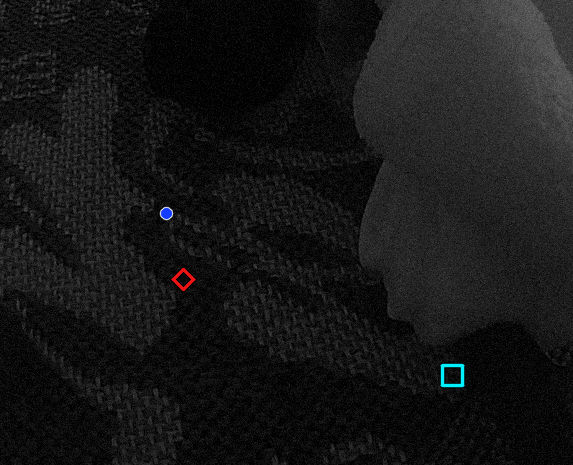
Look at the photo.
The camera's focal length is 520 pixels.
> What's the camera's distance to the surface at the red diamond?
approx. 12.0 centimetres
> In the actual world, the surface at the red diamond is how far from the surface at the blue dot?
approx. 1.9 centimetres
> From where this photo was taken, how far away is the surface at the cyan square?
approx. 11.4 centimetres
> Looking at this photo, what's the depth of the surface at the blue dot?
approx. 12.8 centimetres
